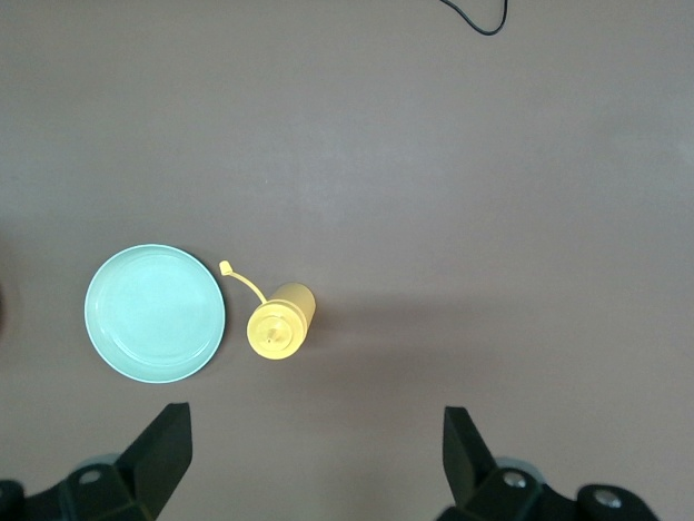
Measured from the camera, the spot at (230, 440) is 64.4 cm away.
In camera coordinates, the spot at (6, 187) has a depth of 61.5 cm.
Of the two, the spot at (178, 424) and the spot at (425, 274), the one nearest the camera is the spot at (178, 424).
The estimated depth of the spot at (503, 86) from the camera is 60.0 cm.
The depth of the spot at (493, 76) is 59.9 cm.
The depth of the spot at (502, 146) is 60.6 cm.
Between the spot at (425, 274) and the spot at (503, 86), the distance is 28.6 cm.
